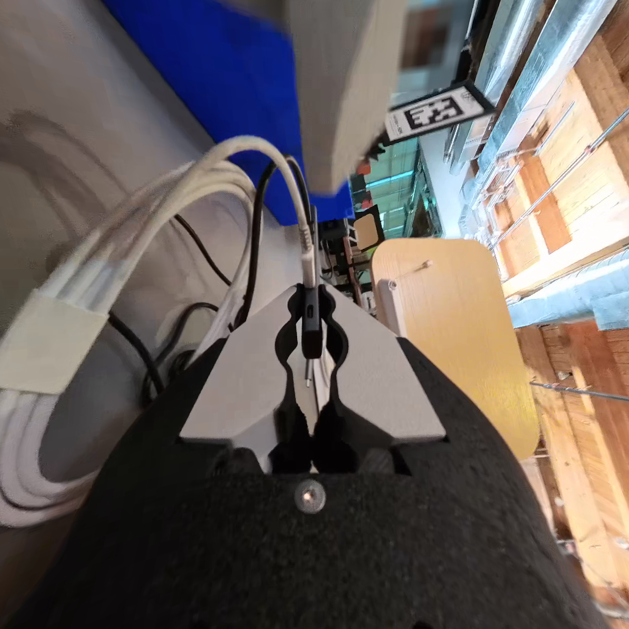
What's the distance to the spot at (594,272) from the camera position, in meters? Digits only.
2.199
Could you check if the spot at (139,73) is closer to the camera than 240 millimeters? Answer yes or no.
Yes
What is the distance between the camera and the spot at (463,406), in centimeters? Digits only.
7.1
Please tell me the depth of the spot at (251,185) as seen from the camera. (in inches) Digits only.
4.1
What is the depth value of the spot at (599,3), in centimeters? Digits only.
206.0
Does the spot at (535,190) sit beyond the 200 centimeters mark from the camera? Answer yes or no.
Yes
